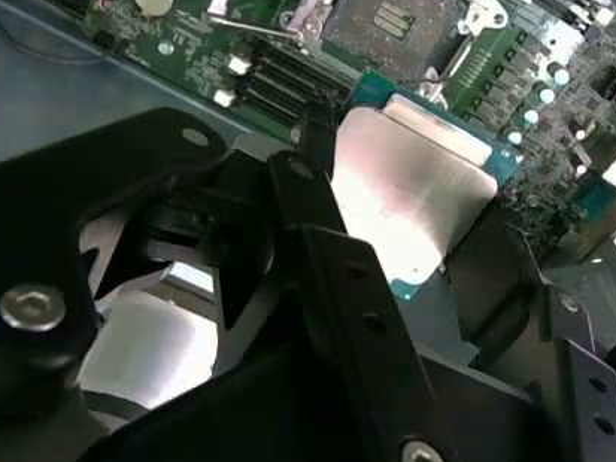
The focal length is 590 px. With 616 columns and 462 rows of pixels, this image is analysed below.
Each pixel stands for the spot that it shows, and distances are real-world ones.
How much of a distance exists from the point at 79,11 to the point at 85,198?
293mm

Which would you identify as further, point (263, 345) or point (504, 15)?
point (504, 15)

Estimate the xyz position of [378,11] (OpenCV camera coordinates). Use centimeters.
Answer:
(3.6, -11.4, 30.1)

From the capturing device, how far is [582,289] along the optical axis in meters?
0.299

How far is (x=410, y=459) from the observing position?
0.062 metres

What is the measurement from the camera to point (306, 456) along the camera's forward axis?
67 millimetres

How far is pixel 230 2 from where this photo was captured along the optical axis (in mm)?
310

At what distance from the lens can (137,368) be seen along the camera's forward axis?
1.355ft

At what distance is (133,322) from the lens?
0.411 meters

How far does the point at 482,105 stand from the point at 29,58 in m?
0.252

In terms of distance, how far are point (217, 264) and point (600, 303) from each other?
9.81 inches

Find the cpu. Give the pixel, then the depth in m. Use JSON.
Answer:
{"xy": [407, 198], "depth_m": 0.145}

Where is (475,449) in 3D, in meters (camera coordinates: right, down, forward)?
(0.021, 0.028, 0.074)

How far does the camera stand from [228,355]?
9.9 cm

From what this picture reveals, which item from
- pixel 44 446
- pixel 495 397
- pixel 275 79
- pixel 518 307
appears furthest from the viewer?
pixel 275 79

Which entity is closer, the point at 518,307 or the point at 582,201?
the point at 518,307

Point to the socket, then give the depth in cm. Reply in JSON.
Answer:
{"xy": [401, 14], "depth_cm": 30.0}

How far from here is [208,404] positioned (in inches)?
2.69

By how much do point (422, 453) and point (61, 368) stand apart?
0.039 metres
